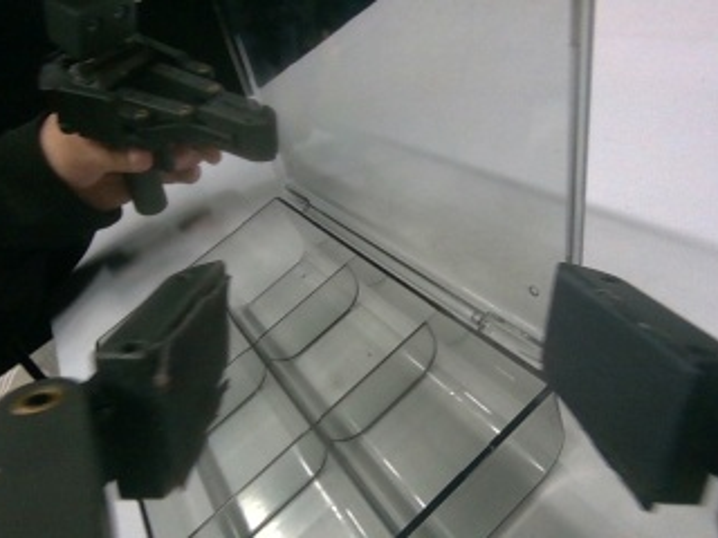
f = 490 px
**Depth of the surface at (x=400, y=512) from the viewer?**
0.171 m

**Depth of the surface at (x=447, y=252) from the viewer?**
0.178 m

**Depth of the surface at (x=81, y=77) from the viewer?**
0.245 m

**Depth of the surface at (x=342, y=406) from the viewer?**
0.209 m

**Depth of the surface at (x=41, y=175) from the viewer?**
0.299 m

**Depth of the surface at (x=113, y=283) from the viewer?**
0.374 m

